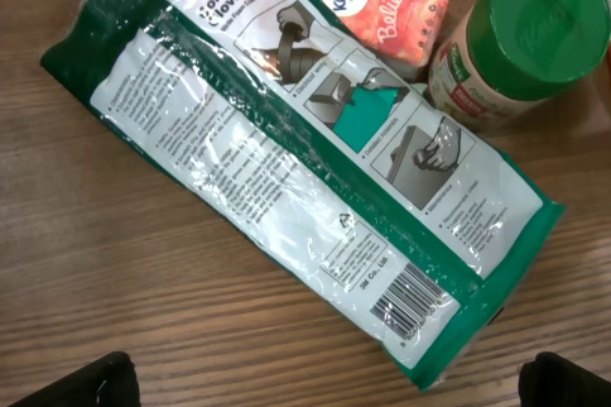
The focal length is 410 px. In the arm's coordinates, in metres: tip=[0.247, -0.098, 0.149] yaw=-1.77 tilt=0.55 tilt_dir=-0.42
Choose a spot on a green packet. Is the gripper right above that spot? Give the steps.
Green packet: pixel (237, 87)
Spot straight below the gripper: (298, 302)
Gap right in the picture ~ -0.036 m
Gap up in the picture ~ 0.115 m
Picture right, in the arm's axes = (cos(yaw), sin(yaw)) = (cos(-1.77), sin(-1.77)) = (-0.198, -0.980)
Picture up, in the arm's axes = (-sin(yaw), cos(yaw)) = (0.980, -0.198)
Move = gap right * picture right + gap up * picture up = -0.036 * (-0.198, -0.980) + 0.115 * (0.980, -0.198) = (0.120, 0.013) m
Target = tip + move = (0.247, -0.098) + (0.120, 0.013) = (0.367, -0.085) m
Distance to move = sqrt(0.120**2 + 0.013**2) = 0.121 m
Lined up (within 0.02 m)? 0.121 >= 0.02, so no
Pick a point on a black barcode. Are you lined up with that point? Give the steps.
Black barcode: pixel (408, 302)
Spot straight below the gripper: (298, 302)
Gap right in the picture ~ 0.060 m
Gap up in the picture ~ 0.003 m
Picture right, in the arm's axes = (cos(yaw), sin(yaw)) = (cos(-1.77), sin(-1.77)) = (-0.198, -0.980)
Picture up, in the arm's axes = (-sin(yaw), cos(yaw)) = (0.980, -0.198)
Move = gap right * picture right + gap up * picture up = 0.060 * (-0.198, -0.980) + 0.003 * (0.980, -0.198) = (-0.009, -0.059) m
Target = tip + move = (0.247, -0.098) + (-0.009, -0.059) = (0.238, -0.157) m
Distance to move = sqrt((-0.009)**2 + (-0.059)**2) = 0.060 m
Lined up (within 0.02 m)? 0.060 >= 0.02, so no
